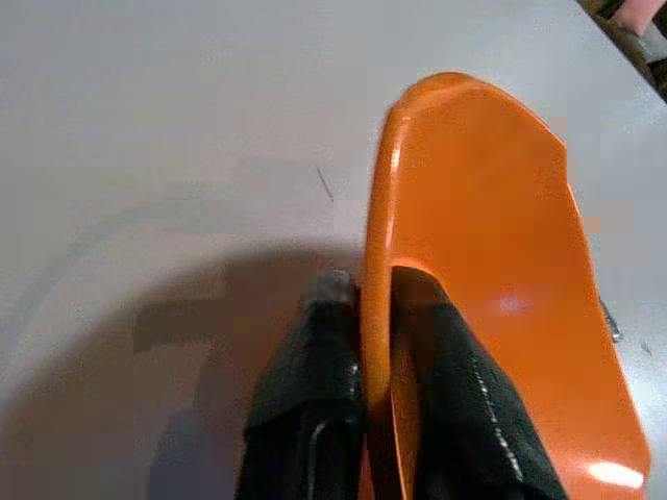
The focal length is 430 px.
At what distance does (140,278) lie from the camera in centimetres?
12.6

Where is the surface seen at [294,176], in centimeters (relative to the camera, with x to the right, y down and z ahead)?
(-1.9, -3.1, 17.9)

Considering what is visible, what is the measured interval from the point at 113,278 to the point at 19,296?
2.2cm

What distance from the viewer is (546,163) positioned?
15.3cm

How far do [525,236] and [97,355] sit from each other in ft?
0.503

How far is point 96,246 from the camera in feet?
0.408

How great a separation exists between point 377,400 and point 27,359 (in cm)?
9.2

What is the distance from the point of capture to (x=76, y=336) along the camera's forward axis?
111 mm

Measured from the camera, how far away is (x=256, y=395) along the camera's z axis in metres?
0.064

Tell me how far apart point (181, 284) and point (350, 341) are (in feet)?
0.266

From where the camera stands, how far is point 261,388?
0.064 m

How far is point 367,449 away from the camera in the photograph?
6.4 cm

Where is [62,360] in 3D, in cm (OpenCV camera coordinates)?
(-7.1, 2.8, 10.7)

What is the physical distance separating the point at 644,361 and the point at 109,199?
0.292 metres

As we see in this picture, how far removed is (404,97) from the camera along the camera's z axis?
94mm

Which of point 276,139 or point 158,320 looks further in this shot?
point 276,139

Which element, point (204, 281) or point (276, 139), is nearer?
point (204, 281)

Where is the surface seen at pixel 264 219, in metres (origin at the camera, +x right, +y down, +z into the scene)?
(-0.028, -0.012, 0.160)

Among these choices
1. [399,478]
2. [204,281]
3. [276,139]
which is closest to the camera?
[399,478]

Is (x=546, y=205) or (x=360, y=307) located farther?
(x=546, y=205)

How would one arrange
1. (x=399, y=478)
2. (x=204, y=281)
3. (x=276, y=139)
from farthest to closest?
(x=276, y=139) → (x=204, y=281) → (x=399, y=478)

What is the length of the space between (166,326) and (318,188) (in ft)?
0.287

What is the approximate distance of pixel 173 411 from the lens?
0.371ft
